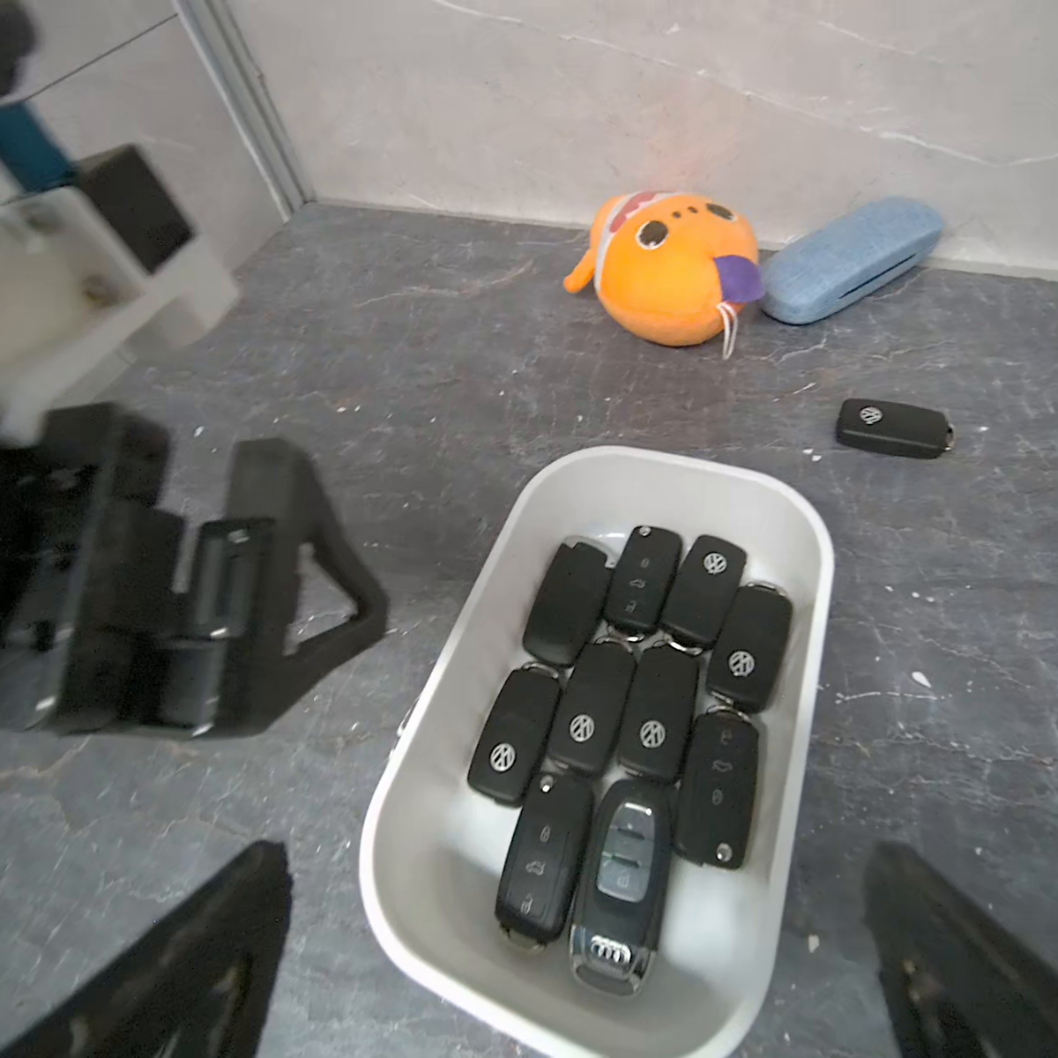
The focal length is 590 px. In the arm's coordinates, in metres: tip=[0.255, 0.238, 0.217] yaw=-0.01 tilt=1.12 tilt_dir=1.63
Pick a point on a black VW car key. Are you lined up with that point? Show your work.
Black VW car key: at (719, 773)
Where the gripper would land, going straight down: (655, 960)
Gap right in the picture ≈ 0.035 m
Gap up in the picture ≈ 0.067 m
Picture right, in the arm's axes = (cos(yaw), sin(yaw)) = (cos(-0.01), sin(-0.01)) = (1.000, -0.010)
Picture up, in the arm's axes = (-sin(yaw), cos(yaw)) = (0.010, 1.000)
Move = gap right × picture right + gap up × picture up = 0.035 × (1.000, -0.010) + 0.067 × (0.010, 1.000) = (0.036, 0.067) m
Goal = tip + move = (0.255, 0.238) + (0.036, 0.067) = (0.291, 0.305) m
Length of the move = √(0.036² + 0.067²) = 0.076 m
Lined up (within 0.02 m)? 0.076 ≥ 0.02, so no
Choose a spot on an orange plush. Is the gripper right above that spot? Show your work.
Orange plush: at (666, 266)
Where the gripper would land, going straight down: (655, 960)
Gap right in the picture ≈ 0.033 m
Gap up in the picture ≈ 0.358 m
Picture right, in the arm's axes = (cos(yaw), sin(yaw)) = (cos(-0.01), sin(-0.01)) = (1.000, -0.010)
Picture up, in the arm's axes = (-sin(yaw), cos(yaw)) = (0.010, 1.000)
Move = gap right × picture right + gap up × picture up = 0.033 × (1.000, -0.010) + 0.358 × (0.010, 1.000) = (0.037, 0.358) m
Goal = tip + move = (0.255, 0.238) + (0.037, 0.358) = (0.292, 0.596) m
Length of the move = √(0.037² + 0.358²) = 0.360 m
Lined up (within 0.02 m)? 0.360 ≥ 0.02, so no
